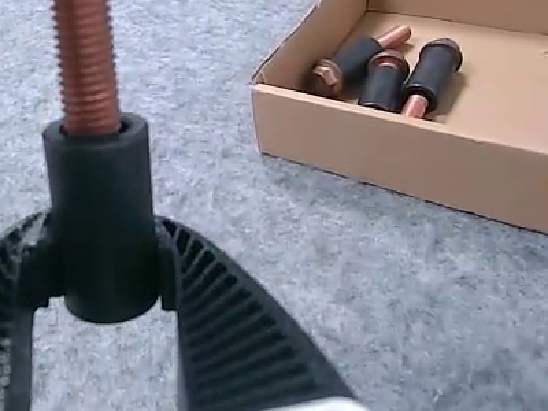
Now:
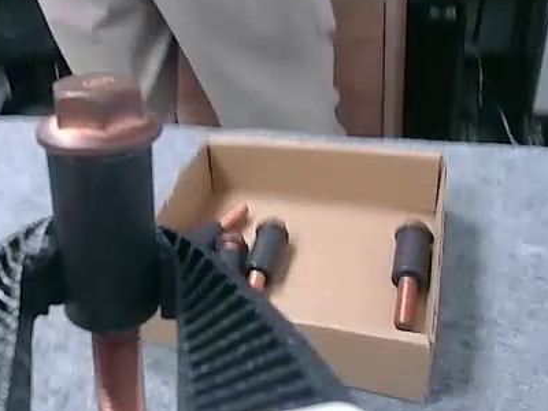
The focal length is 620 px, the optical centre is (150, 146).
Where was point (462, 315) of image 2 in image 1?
out of view
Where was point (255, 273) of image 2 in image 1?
[416, 97]
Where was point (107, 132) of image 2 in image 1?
moved
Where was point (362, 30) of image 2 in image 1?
out of view
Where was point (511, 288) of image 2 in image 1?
out of view
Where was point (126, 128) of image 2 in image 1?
moved
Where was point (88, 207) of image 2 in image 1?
moved
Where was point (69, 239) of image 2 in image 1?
on the gripper
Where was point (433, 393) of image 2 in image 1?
out of view
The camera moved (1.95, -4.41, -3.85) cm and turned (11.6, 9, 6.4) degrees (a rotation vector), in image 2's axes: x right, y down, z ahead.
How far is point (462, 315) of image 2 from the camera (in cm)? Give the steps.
Match in image 1: out of view, so can't triangulate
Estimated depth ≈ 30.5 cm
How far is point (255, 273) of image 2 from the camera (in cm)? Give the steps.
Match in image 1: (416, 97)
Lens distortion: small
Corrected for the turn = (416, 97) rotated by (-11.6, -9, -6.4) degrees = (307, 200)
Parallax in y = 200 − 273 = -73 px
Pixels from centre = 200 − 146 = 54 px
Depth = (focal length × move down − pixels from centre × move ahead) / parallax = (620 × (-4.41) − 54 × (-3.85)) / (-73) = (-2734.2 − (-207.9)) / (-73) = -2526.3 / (-73) = 34.6 cm
